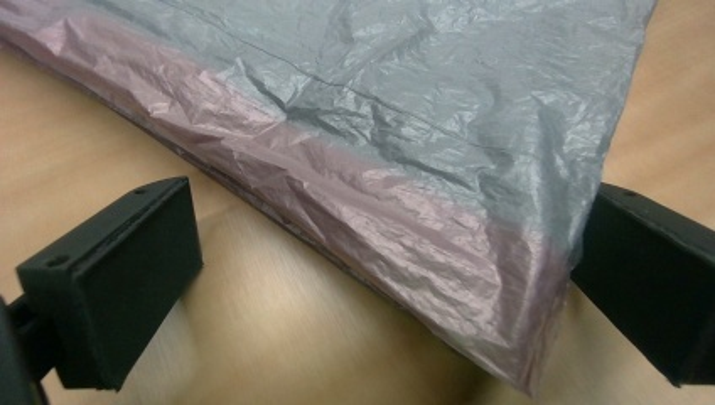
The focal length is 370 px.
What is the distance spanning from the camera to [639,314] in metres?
0.068

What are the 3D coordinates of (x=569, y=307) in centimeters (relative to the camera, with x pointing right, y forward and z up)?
(4.9, 8.4, -2.4)

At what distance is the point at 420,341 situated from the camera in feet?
0.278

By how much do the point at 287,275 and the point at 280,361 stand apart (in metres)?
0.020

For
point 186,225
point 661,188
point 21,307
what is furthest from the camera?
point 661,188

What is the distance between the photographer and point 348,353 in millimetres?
88

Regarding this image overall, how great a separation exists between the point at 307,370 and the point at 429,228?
0.148 feet

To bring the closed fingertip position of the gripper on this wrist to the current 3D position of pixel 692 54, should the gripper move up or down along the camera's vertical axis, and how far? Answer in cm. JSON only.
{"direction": "up", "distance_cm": 4.6}

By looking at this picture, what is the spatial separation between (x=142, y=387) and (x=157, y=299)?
0.029 m

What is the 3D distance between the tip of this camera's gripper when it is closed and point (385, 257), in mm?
38

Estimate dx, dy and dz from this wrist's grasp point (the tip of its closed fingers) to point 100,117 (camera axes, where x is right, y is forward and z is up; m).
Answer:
(-0.081, 0.000, 0.021)

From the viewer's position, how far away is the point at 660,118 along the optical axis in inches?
4.52

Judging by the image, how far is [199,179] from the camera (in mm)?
95

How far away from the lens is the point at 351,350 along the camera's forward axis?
8.9 cm

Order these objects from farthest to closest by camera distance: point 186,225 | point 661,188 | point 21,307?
point 661,188
point 186,225
point 21,307

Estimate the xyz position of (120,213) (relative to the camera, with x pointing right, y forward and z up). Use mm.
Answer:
(-43, 66, -2)

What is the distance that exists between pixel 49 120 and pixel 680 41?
0.690 ft

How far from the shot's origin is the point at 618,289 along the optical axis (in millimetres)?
72

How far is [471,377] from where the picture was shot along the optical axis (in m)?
0.079

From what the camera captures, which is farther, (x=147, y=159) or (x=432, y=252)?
(x=147, y=159)

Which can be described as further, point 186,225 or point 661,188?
point 661,188

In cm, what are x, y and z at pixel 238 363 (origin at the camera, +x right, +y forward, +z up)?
(-2.8, 8.7, -3.8)

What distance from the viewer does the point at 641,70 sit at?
123 mm

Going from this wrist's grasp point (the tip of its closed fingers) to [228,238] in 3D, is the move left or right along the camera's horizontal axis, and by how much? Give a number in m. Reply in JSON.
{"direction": "left", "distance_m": 0.036}

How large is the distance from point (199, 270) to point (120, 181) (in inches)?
1.48

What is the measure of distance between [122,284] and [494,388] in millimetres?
75
